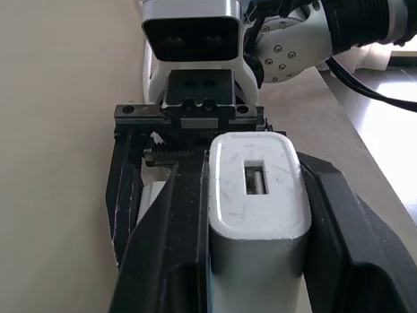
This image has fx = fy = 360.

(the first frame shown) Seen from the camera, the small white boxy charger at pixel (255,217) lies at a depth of 7.5 cm.
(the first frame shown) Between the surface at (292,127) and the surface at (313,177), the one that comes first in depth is the surface at (313,177).
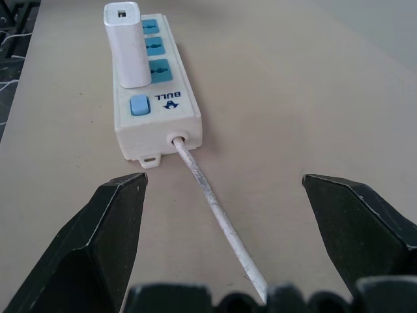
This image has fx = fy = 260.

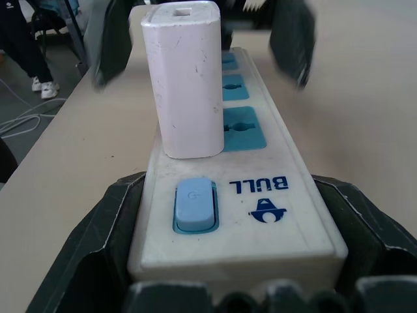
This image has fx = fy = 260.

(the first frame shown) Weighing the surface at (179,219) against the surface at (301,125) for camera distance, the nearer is the surface at (179,219).
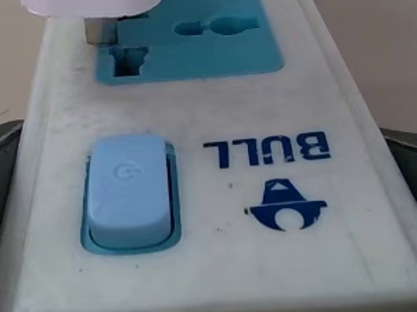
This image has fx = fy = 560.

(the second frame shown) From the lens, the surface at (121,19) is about 16.3 cm away.
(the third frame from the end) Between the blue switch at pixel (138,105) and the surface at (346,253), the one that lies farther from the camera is the blue switch at pixel (138,105).
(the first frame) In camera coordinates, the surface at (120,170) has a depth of 16.6 cm.
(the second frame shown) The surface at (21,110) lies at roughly 23.4 cm from the camera.
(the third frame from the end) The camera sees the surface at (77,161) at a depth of 19.9 cm.
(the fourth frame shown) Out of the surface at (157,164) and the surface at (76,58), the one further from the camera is the surface at (76,58).
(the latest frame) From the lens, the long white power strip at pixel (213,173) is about 7.7 cm away.
